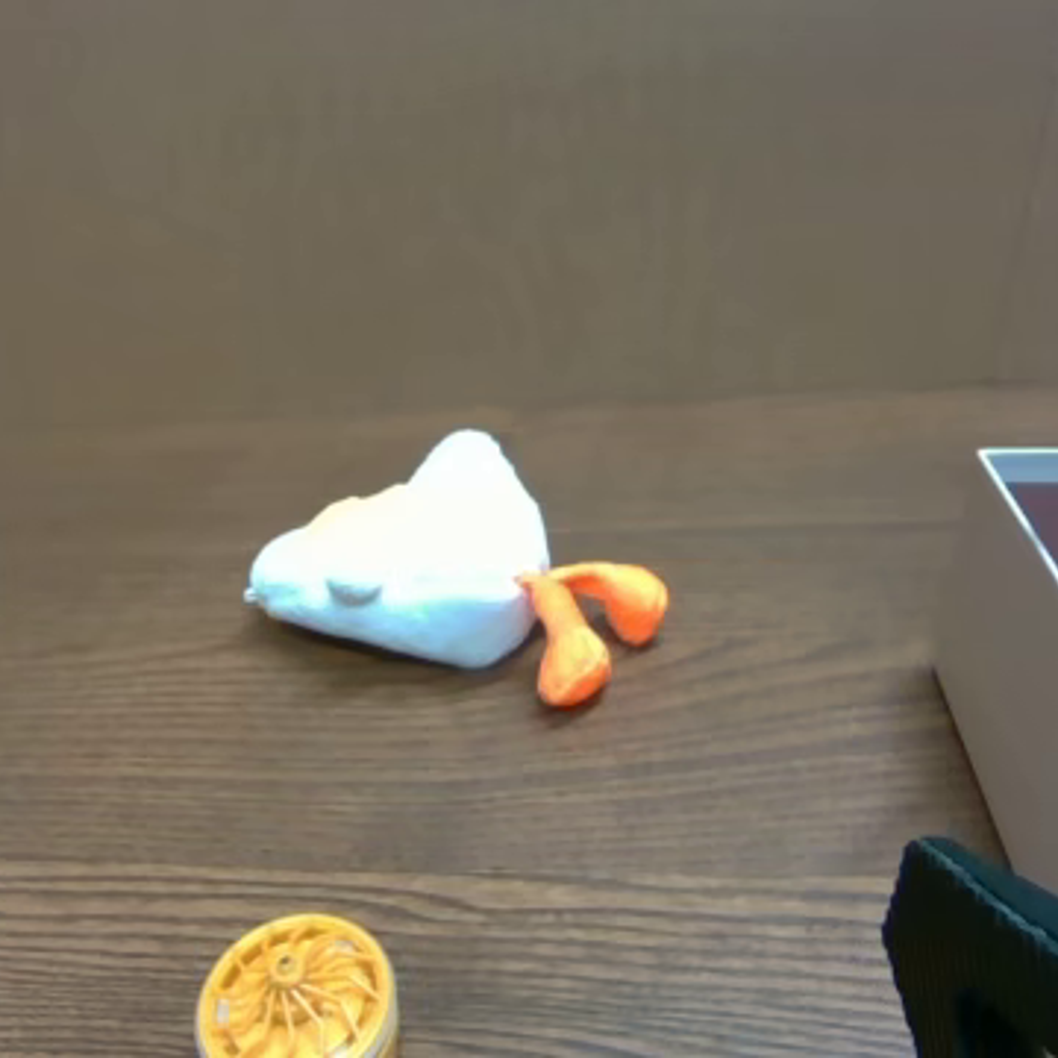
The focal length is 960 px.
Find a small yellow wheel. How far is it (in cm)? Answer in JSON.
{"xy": [298, 997], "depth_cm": 24.2}
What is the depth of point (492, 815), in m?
0.32
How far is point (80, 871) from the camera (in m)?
0.32
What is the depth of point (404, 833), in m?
0.32
